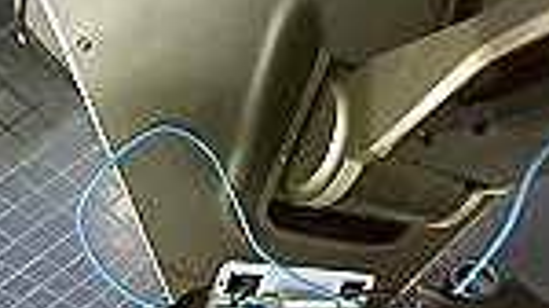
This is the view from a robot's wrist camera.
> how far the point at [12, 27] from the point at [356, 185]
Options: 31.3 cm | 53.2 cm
53.2 cm
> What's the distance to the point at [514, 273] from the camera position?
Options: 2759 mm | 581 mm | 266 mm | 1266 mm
1266 mm
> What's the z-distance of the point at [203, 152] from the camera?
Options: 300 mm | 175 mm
300 mm
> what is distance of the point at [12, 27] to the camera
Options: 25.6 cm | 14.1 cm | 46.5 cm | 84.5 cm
46.5 cm
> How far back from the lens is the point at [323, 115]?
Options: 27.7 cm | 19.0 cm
27.7 cm
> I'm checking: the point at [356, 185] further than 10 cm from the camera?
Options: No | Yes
Yes
